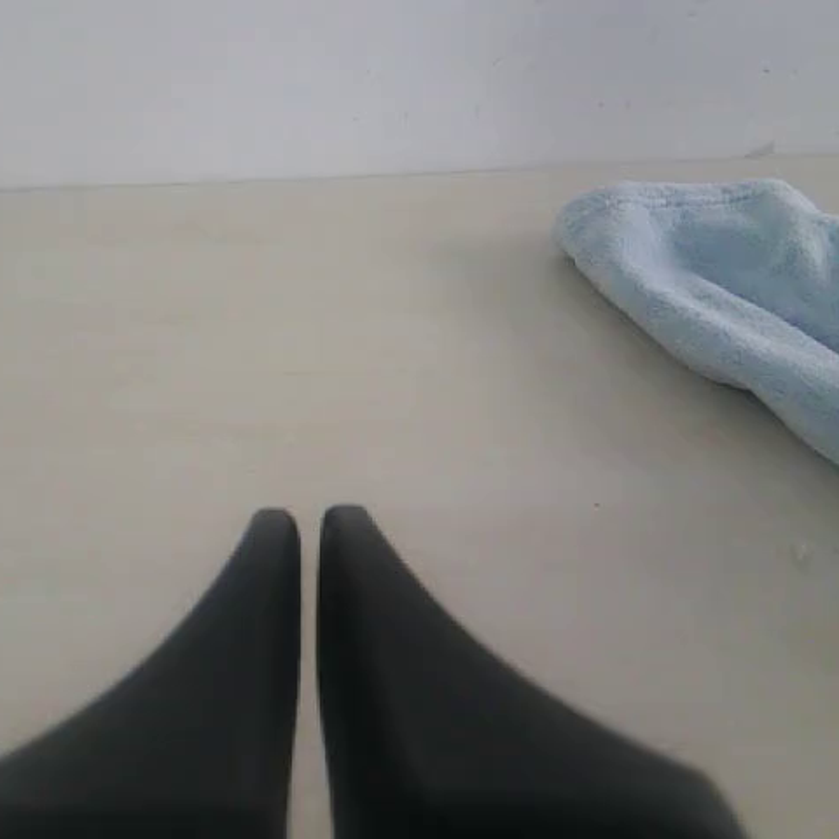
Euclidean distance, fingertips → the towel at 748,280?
roughly 413 mm
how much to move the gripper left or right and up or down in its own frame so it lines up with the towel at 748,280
right: 229 mm / down: 38 mm
